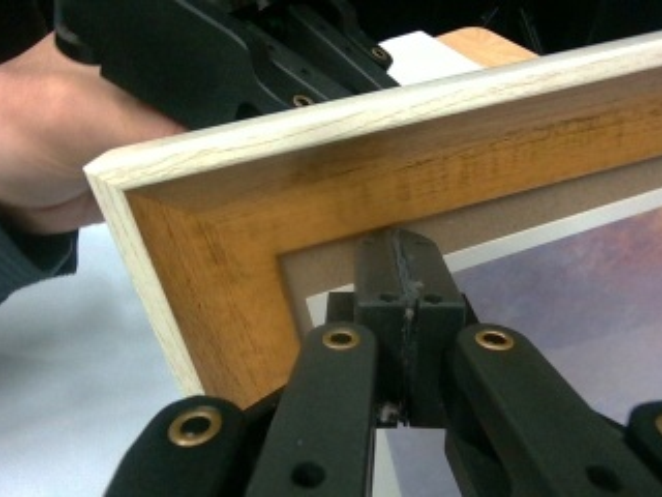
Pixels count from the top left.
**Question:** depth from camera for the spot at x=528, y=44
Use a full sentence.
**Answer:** The distance between the lens and the spot at x=528, y=44 is 137.2 cm.

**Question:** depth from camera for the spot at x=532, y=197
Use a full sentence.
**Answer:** The distance between the lens and the spot at x=532, y=197 is 12.3 cm.

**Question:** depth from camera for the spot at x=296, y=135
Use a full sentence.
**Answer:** The distance between the lens and the spot at x=296, y=135 is 8.9 cm.

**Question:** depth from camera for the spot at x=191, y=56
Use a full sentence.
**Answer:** The distance between the lens and the spot at x=191, y=56 is 10.4 cm.

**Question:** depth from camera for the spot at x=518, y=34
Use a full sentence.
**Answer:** The distance between the lens and the spot at x=518, y=34 is 137.2 cm.

